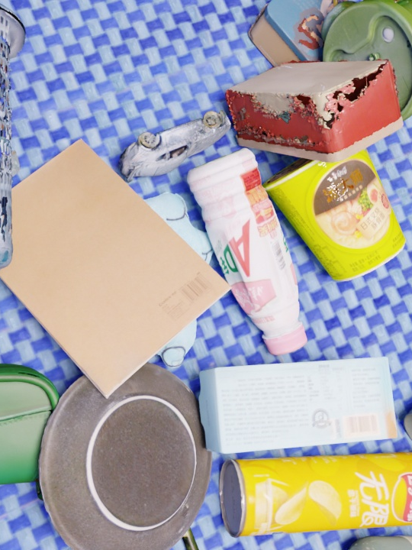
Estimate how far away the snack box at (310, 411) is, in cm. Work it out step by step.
Opposite edges: (199, 413), (392, 395)
True size ≈ 17.8 cm
Size in the image = √((392 − 199)² + (413 − 395)²) = 194 px
Focal length ≈ 700 px
Distance = focal length × true size ÷ size in the image = 700 × 17.8 ÷ 194 = 64.2 cm
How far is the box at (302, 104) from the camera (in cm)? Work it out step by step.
Opposite edges: (230, 114), (400, 109)
True size ≈ 15.9 cm
Size in the image = √((400 − 230)² + (114 − 109)²) = 170 px
Distance = focal length × true size ÷ size in the image = 700 × 15.9 ÷ 170 = 65.5 cm
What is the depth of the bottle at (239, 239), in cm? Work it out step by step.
Opposite edges: (216, 158), (292, 352)
True size ≈ 20.0 cm
Size in the image = √((292 − 216)² + (352 − 158)²) = 208 px
Distance = focal length × true size ÷ size in the image = 700 × 20.0 ÷ 208 = 67.3 cm
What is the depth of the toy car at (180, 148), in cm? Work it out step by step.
Opposite edges: (119, 162), (230, 127)
True size ≈ 11.4 cm
Size in the image = √((230 − 119)² + (162 − 127)²) = 116 px
Distance = focal length × true size ÷ size in the image = 700 × 11.4 ÷ 116 = 68.8 cm
